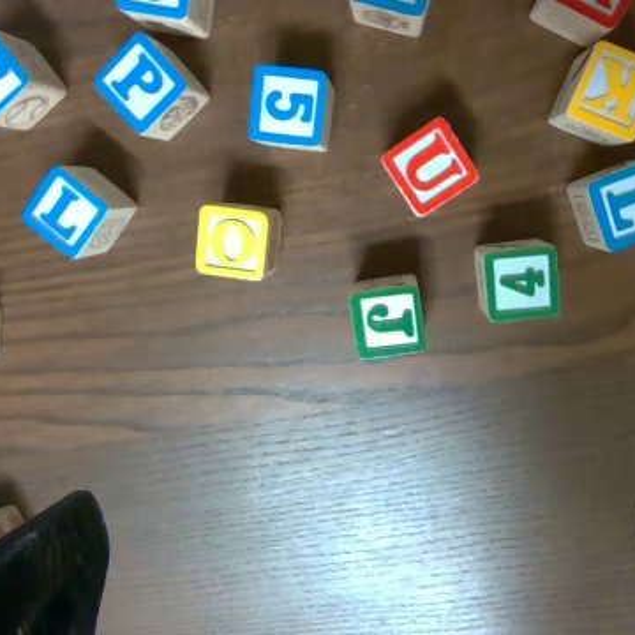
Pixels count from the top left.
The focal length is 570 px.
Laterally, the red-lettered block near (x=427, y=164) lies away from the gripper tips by 2.9 cm to the right.
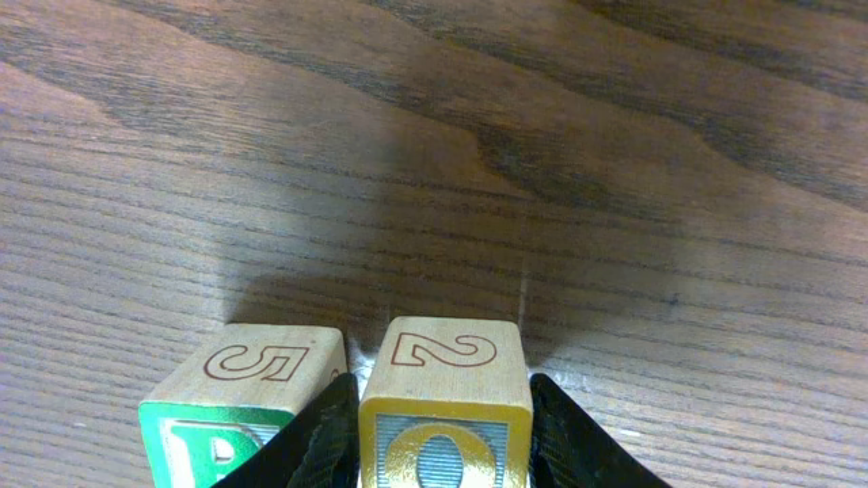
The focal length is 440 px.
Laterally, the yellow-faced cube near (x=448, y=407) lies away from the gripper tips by 0.3 cm to the right.
